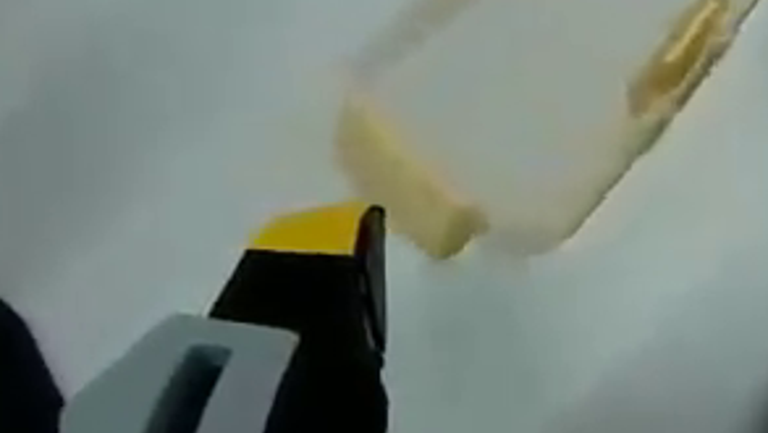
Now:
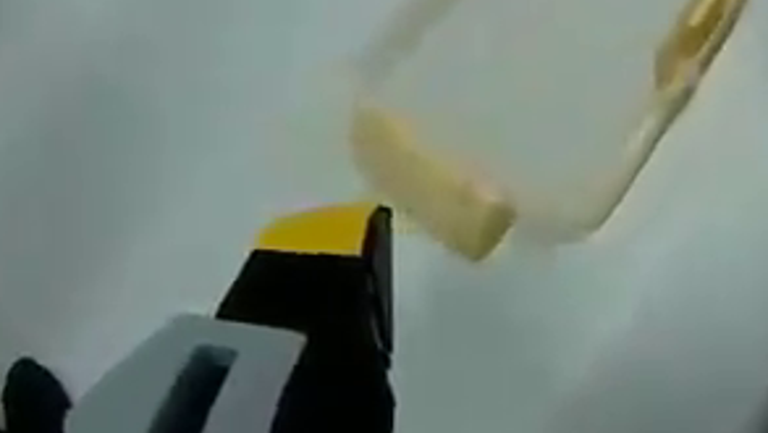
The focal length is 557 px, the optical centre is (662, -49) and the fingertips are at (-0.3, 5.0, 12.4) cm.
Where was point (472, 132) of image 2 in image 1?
[454, 141]
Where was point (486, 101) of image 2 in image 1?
[470, 112]
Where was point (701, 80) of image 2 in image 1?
[676, 114]
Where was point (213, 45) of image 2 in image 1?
[216, 34]
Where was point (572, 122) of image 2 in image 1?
[550, 140]
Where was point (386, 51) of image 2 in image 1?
[383, 54]
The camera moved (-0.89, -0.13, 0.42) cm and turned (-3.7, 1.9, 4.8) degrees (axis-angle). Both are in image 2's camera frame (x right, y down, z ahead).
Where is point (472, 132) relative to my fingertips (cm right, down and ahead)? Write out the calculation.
Same point in image 1: (454, 141)
Lens distortion: too large to triangulate
Estimated depth ≈ 17.6 cm
Right of the camera ≈ -6.5 cm
Down from the camera ≈ 6.2 cm
Offset = (right, down, depth) − fingertips = (-6.5, 6.2, 17.6) − (-0.3, 5.0, 12.4) = (-6.2, 1.2, 5.2) cm
Is that point where the fingertips would close? no
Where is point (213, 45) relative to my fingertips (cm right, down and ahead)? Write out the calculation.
Same point in image 1: (216, 34)
Lens distortion: too large to triangulate
Estimated depth ≈ 19.9 cm
Right of the camera ≈ -21.5 cm
Down from the camera ≈ 4.5 cm
Offset = (right, down, depth) − fingertips = (-21.5, 4.5, 19.9) − (-0.3, 5.0, 12.4) = (-21.2, -0.5, 7.5) cm
Is that point where the fingertips would close? no
